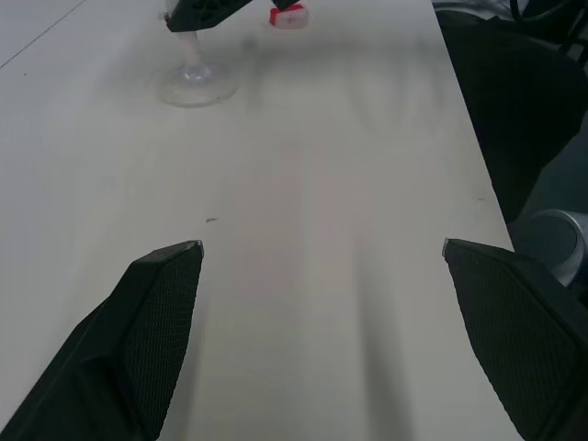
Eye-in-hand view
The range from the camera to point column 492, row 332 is 3.1 in.
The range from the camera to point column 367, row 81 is 11.1 in.
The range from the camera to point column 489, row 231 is 7.6 in.
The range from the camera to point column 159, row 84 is 10.8 in.
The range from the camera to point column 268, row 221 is 7.6 in.
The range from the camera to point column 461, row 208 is 8.0 in.
